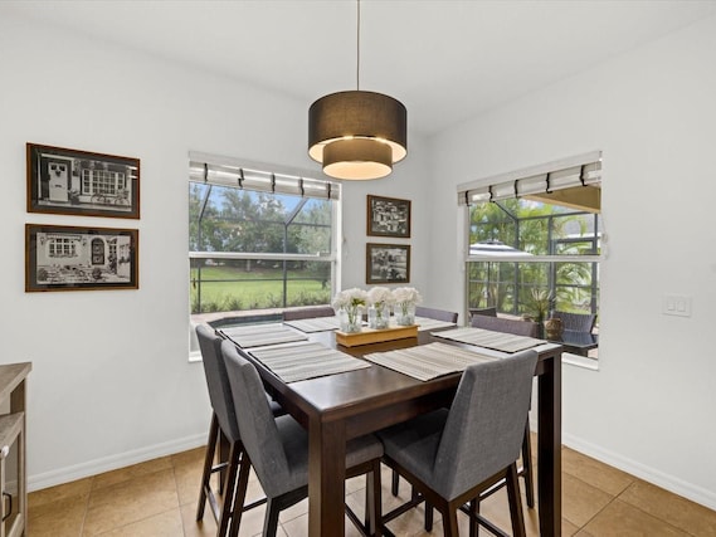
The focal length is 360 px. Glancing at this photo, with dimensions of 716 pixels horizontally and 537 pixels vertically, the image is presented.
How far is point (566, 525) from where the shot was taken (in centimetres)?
179

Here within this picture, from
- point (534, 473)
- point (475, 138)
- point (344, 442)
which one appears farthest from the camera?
point (475, 138)

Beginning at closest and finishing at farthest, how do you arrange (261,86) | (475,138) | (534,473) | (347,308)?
(347,308)
(534,473)
(261,86)
(475,138)

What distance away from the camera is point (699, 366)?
1989 millimetres

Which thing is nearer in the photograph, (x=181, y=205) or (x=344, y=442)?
(x=344, y=442)

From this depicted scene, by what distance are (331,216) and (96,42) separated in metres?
1.92

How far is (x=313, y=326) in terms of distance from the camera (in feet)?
6.97

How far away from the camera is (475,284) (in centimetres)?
336

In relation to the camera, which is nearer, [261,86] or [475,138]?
[261,86]

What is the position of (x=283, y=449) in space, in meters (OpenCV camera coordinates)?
(-0.27, 0.65, 1.29)

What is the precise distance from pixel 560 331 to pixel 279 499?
2346 mm

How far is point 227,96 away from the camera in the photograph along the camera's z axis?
8.45 ft

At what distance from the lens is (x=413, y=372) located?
133 centimetres

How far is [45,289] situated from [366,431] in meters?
2.00

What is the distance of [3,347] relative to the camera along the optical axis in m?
1.93

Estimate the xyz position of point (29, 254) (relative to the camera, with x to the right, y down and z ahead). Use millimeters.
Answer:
(-1794, -75, 1972)

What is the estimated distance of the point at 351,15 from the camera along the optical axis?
6.40 feet

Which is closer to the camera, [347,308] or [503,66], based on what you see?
[347,308]

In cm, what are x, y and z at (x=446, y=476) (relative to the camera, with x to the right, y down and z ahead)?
(29, 69, 120)

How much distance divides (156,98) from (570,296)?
3.15m

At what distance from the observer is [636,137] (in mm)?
2227

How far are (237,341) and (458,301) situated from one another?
7.41 feet

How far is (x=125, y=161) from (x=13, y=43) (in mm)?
756
